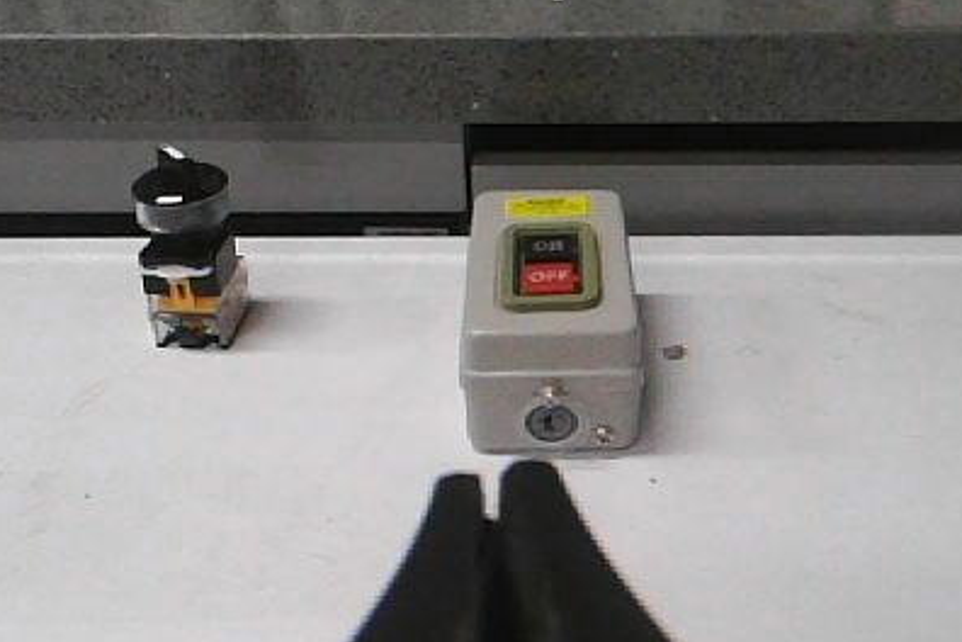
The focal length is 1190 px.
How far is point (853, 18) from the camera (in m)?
0.485
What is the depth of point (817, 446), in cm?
39.6
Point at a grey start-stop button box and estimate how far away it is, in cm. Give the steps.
Position in the image: (550, 327)
Edges: (466, 323), (638, 319)
Size in pixels = sqrt((638 - 466)^2 + (323 - 319)^2) = 172 px
Physical size: about 5.4 cm
Depth = focal length * physical size / size in pixels = 1190 * 5.4 / 172 = 37.4 cm
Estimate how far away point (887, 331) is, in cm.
45.5
